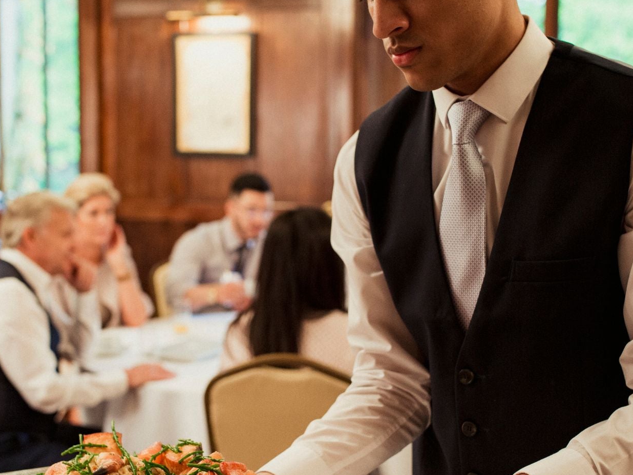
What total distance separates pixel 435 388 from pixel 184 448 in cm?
36

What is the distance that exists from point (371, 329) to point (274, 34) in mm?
5335

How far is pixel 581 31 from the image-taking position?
599 centimetres

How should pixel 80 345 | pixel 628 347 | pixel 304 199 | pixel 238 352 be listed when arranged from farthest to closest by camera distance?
pixel 304 199, pixel 80 345, pixel 238 352, pixel 628 347

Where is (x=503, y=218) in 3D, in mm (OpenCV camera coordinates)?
(238, -24, 1284)

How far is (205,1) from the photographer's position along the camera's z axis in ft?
21.6

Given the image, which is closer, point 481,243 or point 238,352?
point 481,243

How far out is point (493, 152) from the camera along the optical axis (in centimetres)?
136

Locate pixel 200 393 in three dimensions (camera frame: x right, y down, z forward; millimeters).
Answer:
(-364, 490, 3105)

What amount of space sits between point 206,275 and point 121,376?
1.95 meters

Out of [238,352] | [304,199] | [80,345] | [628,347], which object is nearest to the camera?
[628,347]

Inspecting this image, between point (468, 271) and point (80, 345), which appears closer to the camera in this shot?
point (468, 271)

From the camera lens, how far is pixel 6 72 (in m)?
7.30

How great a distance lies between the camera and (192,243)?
16.6ft

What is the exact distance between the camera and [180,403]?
3.11 meters

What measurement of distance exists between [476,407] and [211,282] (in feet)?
12.7

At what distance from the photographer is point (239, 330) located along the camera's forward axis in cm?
302

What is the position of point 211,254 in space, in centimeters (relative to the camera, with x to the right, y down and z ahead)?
(-53, 9, 509)

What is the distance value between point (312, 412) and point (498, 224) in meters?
1.36

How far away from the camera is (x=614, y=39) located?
19.6 ft

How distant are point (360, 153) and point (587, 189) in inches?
14.1

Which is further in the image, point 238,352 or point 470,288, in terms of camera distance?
point 238,352

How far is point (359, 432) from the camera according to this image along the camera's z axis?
4.56ft
